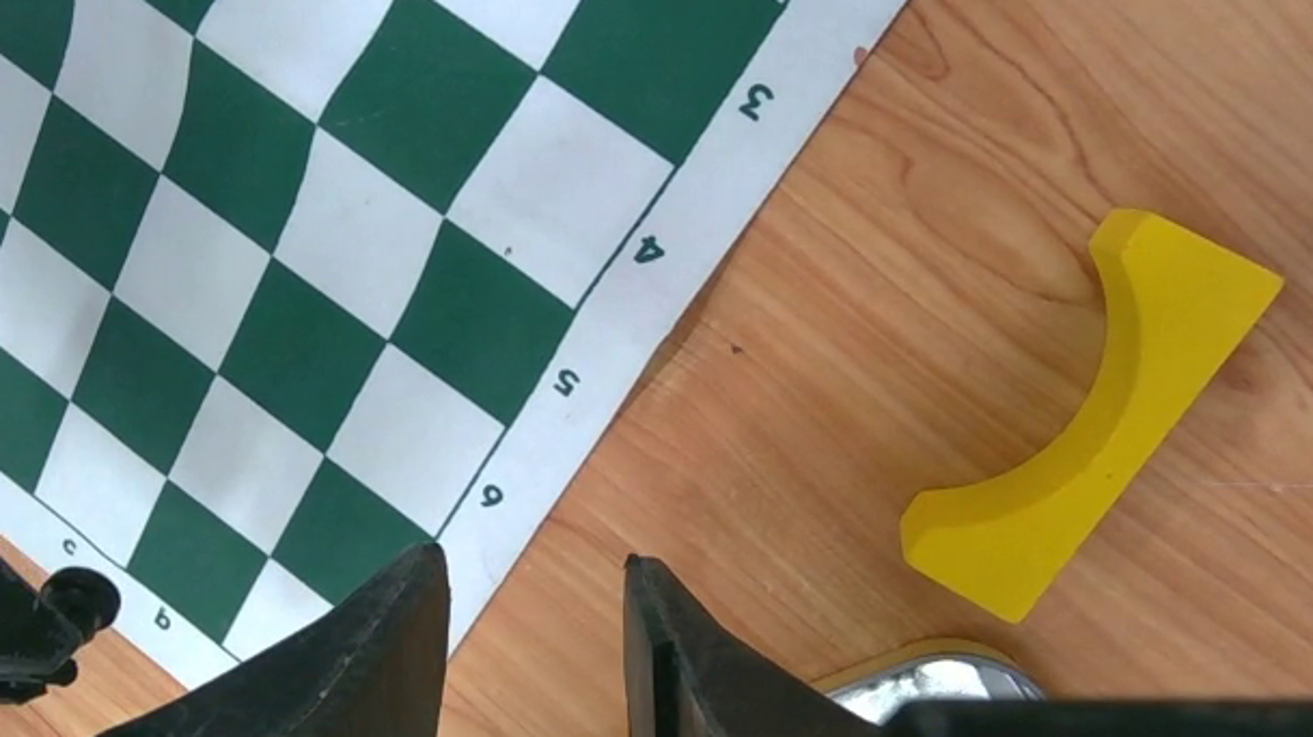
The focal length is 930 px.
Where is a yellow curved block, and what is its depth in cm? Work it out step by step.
Position in the image: (1087, 432)
Endpoints: (960, 595), (1204, 237)
Size in pixels = sqrt((1204 - 960)**2 + (595 - 237)**2) = 433 px
Physical size ~ 7.5 cm
Distance = focal length * physical size / size in pixels = 930 * 7.5 / 433 = 16.1 cm
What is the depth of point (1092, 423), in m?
0.175
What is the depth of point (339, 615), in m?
0.110
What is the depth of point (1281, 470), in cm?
17.9
